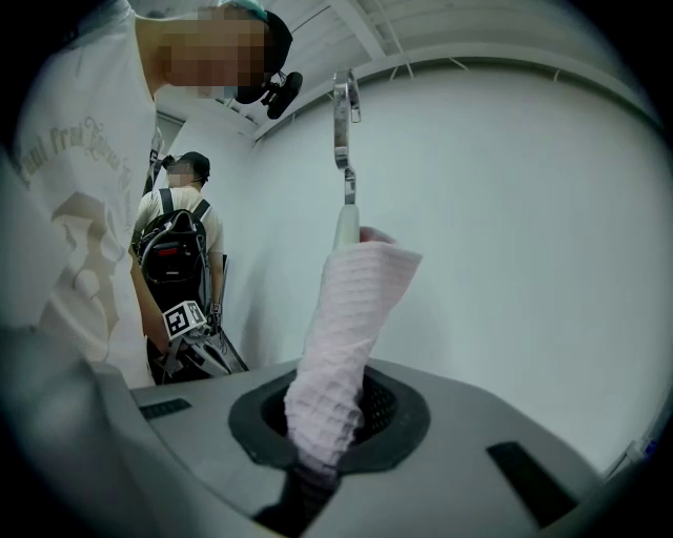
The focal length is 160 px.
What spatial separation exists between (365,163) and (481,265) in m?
0.694

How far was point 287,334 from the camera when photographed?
89.1cm

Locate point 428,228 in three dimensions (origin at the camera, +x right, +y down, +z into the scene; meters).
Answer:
(0.335, -0.154, 0.526)

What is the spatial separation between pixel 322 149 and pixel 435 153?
0.766 m

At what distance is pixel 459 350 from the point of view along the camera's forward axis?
1.353 feet

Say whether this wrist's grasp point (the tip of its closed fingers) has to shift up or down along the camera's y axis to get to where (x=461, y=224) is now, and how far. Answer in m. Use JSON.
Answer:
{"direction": "up", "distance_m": 0.213}

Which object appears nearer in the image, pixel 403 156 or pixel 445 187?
pixel 445 187

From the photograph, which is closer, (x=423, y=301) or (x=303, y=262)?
(x=423, y=301)

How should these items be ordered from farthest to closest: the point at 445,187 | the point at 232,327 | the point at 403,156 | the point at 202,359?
the point at 232,327, the point at 403,156, the point at 445,187, the point at 202,359

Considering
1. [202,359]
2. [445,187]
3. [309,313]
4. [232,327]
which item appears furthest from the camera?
[232,327]

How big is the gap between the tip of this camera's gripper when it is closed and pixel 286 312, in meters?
0.889

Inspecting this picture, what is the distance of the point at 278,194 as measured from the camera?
115.2 cm

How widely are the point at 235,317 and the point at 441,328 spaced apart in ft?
5.216

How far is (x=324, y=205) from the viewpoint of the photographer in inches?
33.67

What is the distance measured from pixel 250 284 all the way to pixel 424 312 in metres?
1.228

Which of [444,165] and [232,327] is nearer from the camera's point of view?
[444,165]

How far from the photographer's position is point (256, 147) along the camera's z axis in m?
1.715

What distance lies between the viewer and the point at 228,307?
1.422 meters

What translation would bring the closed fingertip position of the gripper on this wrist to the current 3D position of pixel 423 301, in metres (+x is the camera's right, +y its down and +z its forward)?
(0.309, 0.056, 0.405)

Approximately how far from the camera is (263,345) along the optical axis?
1.017 meters

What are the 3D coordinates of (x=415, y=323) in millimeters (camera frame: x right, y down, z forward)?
(279, 189, 515)

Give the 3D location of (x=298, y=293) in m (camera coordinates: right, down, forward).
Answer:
(-0.224, 0.134, 0.879)

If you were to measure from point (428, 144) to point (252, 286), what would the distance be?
1431 mm

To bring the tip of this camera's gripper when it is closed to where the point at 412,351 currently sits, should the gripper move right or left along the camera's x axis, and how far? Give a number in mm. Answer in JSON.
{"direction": "right", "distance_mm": 279}

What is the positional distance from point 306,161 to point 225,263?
4.363 feet

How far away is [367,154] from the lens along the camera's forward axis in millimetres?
716

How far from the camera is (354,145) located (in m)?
0.771
